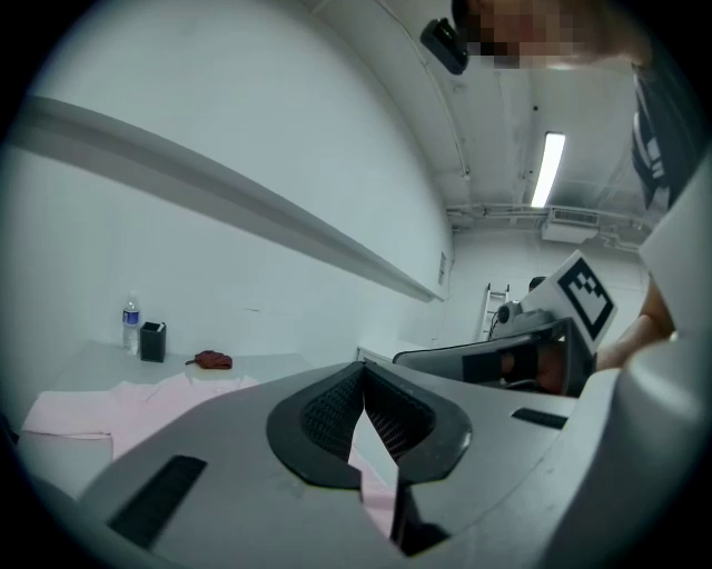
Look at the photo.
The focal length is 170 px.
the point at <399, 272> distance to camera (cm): 153
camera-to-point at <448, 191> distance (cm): 233
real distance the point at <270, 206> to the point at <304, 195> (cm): 17
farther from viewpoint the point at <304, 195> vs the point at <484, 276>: point at <484, 276>
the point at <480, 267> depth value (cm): 289
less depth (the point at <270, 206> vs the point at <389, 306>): point at <270, 206>
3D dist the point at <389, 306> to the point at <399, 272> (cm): 36
